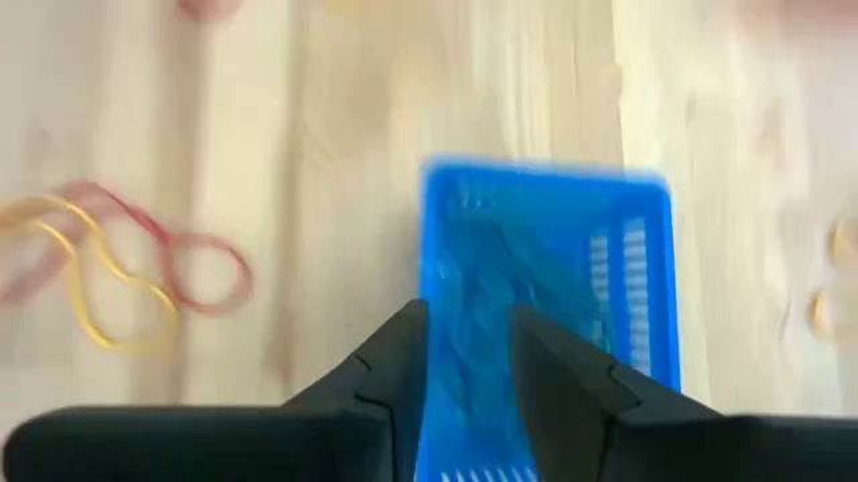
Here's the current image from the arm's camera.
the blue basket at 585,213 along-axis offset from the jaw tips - 4.5 inches.
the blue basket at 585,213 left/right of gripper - Right.
